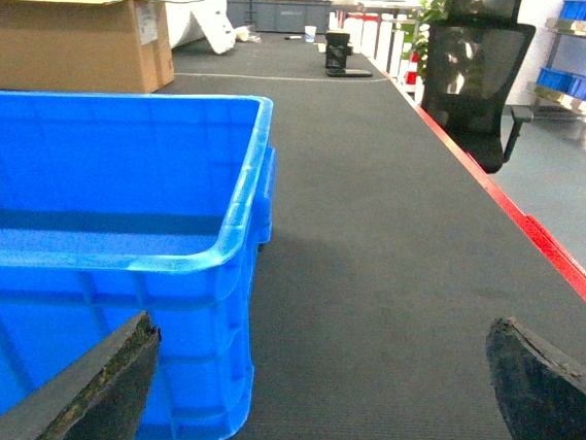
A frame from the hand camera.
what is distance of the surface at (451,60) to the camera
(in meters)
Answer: 2.205 meters
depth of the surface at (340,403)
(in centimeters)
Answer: 31.7 centimeters
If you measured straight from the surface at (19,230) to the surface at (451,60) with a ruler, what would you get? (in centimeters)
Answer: 223.5 centimeters
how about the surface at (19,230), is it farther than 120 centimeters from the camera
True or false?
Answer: False
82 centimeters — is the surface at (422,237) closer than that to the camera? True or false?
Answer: True
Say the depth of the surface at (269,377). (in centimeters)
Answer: 33.6 centimeters
